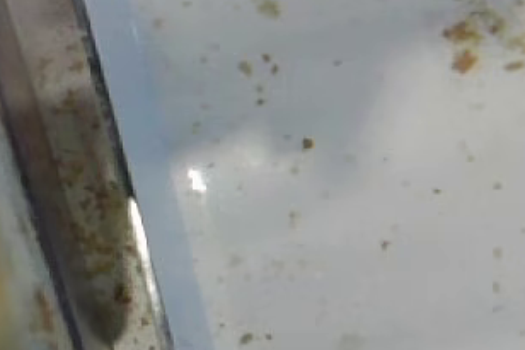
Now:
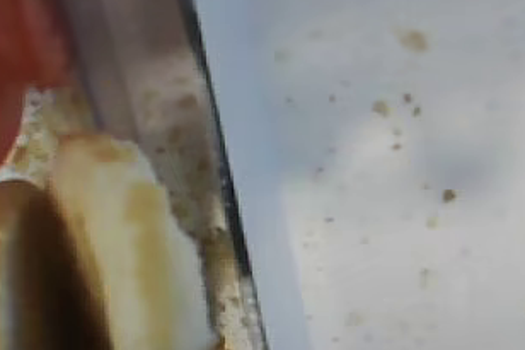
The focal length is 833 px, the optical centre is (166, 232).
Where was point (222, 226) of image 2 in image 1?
[114, 180]
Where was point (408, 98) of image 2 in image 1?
[266, 58]
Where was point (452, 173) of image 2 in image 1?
[310, 124]
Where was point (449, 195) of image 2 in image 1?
[307, 143]
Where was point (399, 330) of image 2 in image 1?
[274, 268]
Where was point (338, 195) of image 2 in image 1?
[213, 146]
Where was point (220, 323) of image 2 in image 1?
[117, 271]
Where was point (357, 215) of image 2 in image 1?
[231, 165]
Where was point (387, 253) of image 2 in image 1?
[259, 198]
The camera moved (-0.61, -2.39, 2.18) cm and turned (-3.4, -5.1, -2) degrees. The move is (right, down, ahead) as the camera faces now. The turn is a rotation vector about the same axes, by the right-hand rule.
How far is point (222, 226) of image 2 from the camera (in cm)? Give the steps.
Match in image 1: (114, 180)
Lens distortion: small
Without the rotation = (114, 180) rotated by (3.4, 5.1, 2) degrees = (191, 130)
Parallax in y = 130 - 226 = -96 px
Pixels from centre = 130 - 232 = -102 px
Depth = (focal length * move down - pixels from centre * move ahead) / parallax = (833 * (-2.39) - (-102) * 2.18) / (-96) = (-1990.87 - (-222.36)) / (-96) = -1768.51 / (-96) = 18.4 cm
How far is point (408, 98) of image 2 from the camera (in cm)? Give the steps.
Match in image 1: (266, 58)
Lens distortion: small
Without the rotation = (266, 58) rotated by (3.4, 5.1, 2) degrees = (351, 8)
Parallax in y = 8 - 98 = -90 px
Pixels from centre = 8 - 232 = -224 px
Depth = (focal length * move down - pixels from centre * move ahead) / parallax = (833 * (-2.39) - (-224) * 2.18) / (-90) = (-1990.87 - (-488.32)) / (-90) = -1502.55 / (-90) = 16.7 cm
